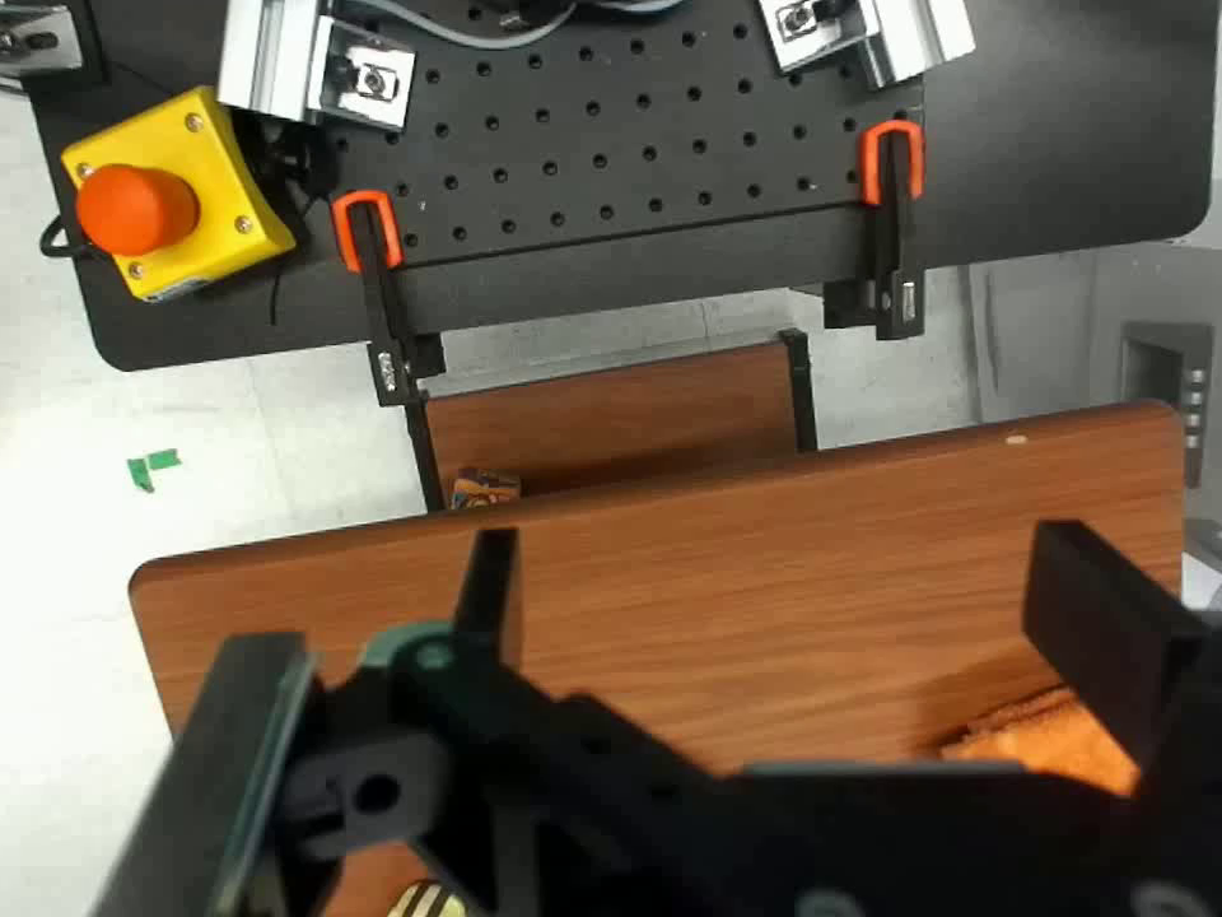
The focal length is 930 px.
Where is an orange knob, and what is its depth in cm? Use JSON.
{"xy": [138, 201], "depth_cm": 41.5}
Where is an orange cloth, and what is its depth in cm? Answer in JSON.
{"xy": [1044, 730], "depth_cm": 53.7}
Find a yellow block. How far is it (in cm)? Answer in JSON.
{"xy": [178, 138], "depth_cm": 43.9}
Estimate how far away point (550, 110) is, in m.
0.466
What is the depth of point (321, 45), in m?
0.436
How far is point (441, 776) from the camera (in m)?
0.112
